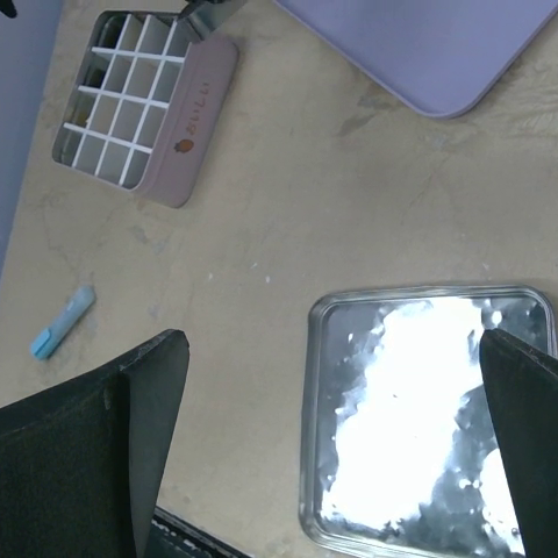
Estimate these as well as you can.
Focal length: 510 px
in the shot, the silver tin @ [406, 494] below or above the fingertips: below
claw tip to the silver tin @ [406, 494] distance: 9.6 inches
